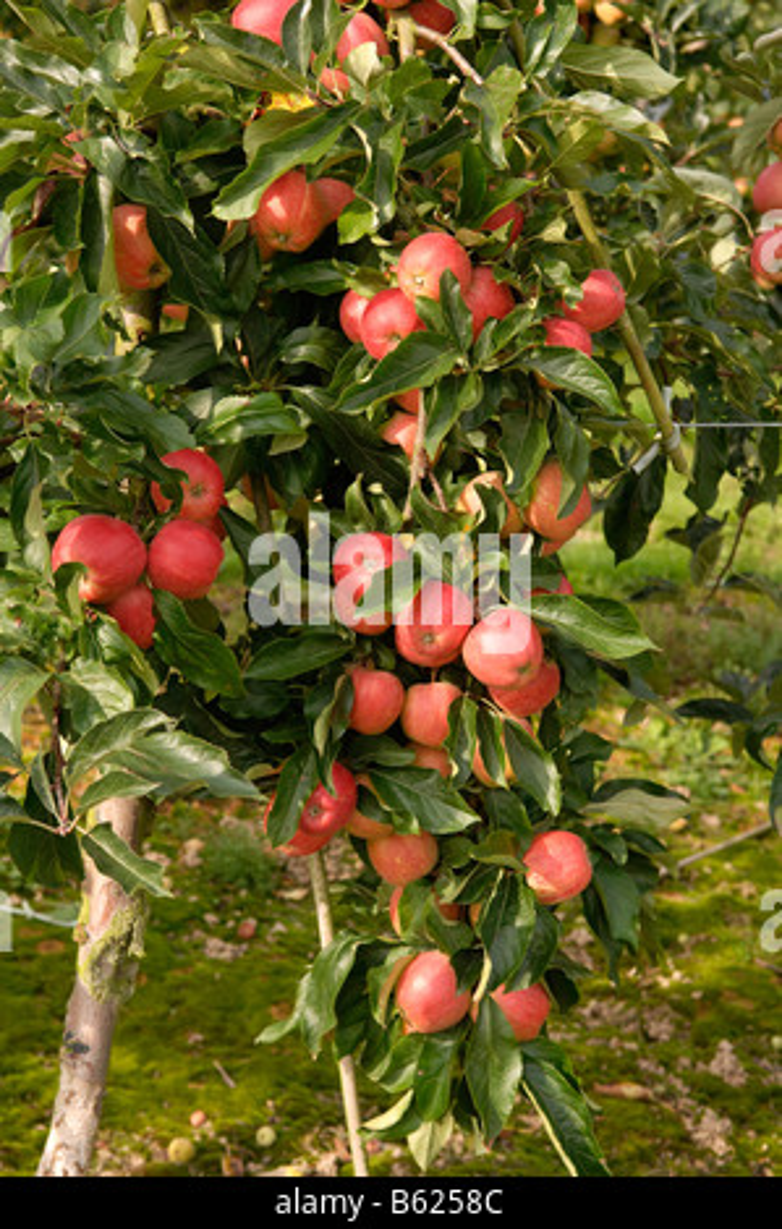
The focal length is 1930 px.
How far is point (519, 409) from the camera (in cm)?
156.8
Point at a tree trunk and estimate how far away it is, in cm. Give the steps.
Position in the image: (95, 1000)
Edges: (66, 1175), (132, 798)
Span in pixels = sqrt((132 - 66)^2 + (1175 - 798)^2) = 383 px
True span: about 36.6 cm
Depth = focal length * true span / span in pixels = 1930 * 36.6 / 383 = 184.4 cm
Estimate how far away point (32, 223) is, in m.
1.611
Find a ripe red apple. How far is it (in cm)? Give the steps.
Position in the image: (100, 555)
Edges: (69, 524), (134, 584)
Span in pixels = sqrt((134 - 69)^2 + (584 - 524)^2) = 88 px
True span: about 6.8 cm
Depth = focal length * true span / span in pixels = 1930 * 6.8 / 88 = 149.1 cm
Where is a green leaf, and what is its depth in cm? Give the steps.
Position in the image: (283, 158)
Edges: (215, 215), (354, 103)
Span in pixels = sqrt((354 - 215)^2 + (215 - 103)^2) = 179 px
True span: about 13.8 cm
Depth = focal length * true span / span in pixels = 1930 * 13.8 / 179 = 148.8 cm
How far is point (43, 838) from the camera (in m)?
1.510
